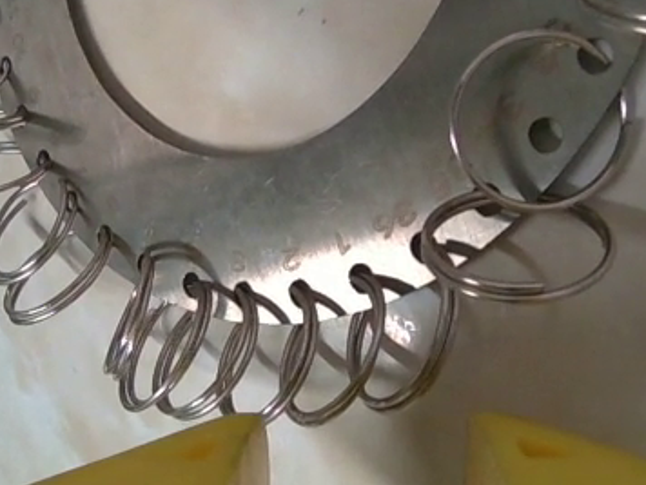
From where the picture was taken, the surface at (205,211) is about 12.4 centimetres away.
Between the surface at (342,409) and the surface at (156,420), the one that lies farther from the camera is the surface at (156,420).
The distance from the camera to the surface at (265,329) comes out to 12.1 centimetres.
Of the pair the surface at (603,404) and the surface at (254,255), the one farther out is the surface at (254,255).
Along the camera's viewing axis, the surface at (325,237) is 11.1 centimetres out.
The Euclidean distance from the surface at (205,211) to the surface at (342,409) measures 4.1 centimetres.
